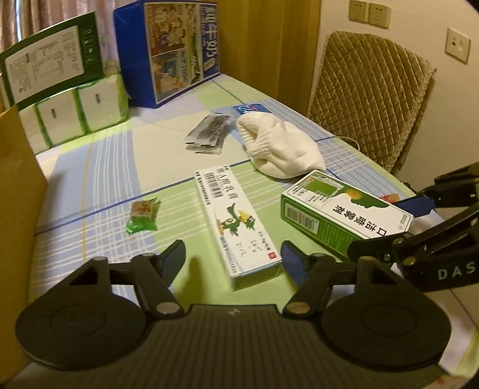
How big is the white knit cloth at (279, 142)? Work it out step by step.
Actual size ~ 8.3 cm
Endpoints: (266, 111), (294, 177)
Size in the image = sqrt((294 - 266)**2 + (177 - 111)**2) = 72 px
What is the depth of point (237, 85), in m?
0.519
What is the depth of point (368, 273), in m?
0.073
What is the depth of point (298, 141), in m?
0.258
